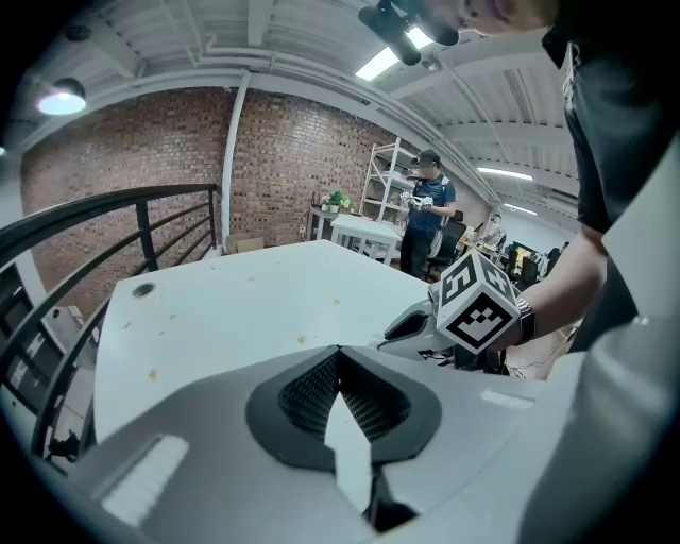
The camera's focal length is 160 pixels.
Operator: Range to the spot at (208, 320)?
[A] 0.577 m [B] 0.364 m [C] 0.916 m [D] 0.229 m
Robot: [D] 0.229 m
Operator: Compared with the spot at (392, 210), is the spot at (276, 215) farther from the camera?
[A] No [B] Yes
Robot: [A] No
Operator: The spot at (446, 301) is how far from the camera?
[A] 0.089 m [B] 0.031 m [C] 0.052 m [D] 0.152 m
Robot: [D] 0.152 m
